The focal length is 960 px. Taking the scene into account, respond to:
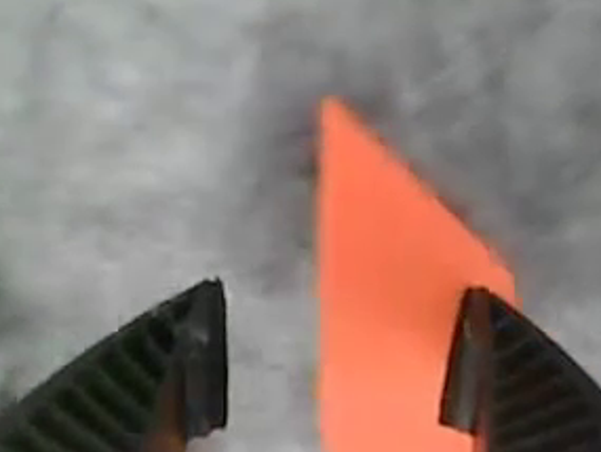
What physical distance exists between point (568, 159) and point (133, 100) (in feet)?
0.191

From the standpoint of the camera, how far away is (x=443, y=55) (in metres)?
0.122

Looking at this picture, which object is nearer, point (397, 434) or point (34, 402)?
point (34, 402)

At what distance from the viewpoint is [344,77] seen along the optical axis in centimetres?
12.3

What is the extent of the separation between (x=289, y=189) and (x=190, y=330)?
25mm

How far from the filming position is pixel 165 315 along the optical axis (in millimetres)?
117

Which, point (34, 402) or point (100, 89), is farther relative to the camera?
point (100, 89)

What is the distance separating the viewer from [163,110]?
0.124 m

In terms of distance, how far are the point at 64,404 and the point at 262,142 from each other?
4.3 cm

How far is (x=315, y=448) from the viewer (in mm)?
147

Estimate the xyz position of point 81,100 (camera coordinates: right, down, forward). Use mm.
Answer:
(-28, -16, 122)

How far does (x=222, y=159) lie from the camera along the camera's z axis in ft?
0.416

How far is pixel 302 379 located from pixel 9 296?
0.043 m

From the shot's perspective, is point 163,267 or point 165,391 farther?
point 163,267

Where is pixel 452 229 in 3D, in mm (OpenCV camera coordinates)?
(20, 0, 130)

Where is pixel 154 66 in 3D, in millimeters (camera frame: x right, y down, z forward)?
(-19, -20, 121)

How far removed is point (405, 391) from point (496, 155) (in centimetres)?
3.7

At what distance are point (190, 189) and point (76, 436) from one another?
0.041 meters

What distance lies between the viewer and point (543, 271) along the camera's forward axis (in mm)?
135

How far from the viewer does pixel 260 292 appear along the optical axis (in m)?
0.136

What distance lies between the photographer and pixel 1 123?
0.123 m
